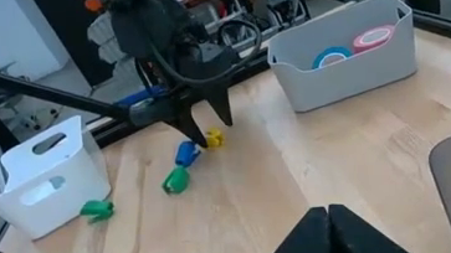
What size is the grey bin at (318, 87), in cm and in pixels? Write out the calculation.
Actual size: about 18.1 cm
Opposite edges: (276, 76), (412, 29)
Size in pixels = sqrt((412 - 276)^2 + (76 - 29)^2) = 144 px
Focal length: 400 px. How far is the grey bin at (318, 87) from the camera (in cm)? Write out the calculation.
Depth = focal length * actual size / size in pixels = 400 * 18.1 / 144 = 50.3 cm
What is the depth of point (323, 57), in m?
0.564
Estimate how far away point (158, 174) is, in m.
0.572
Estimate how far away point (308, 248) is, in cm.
7.7
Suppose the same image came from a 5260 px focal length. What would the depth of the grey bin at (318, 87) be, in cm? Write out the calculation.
Depth = focal length * actual size / size in pixels = 5260 * 18.1 / 144 = 661.2 cm
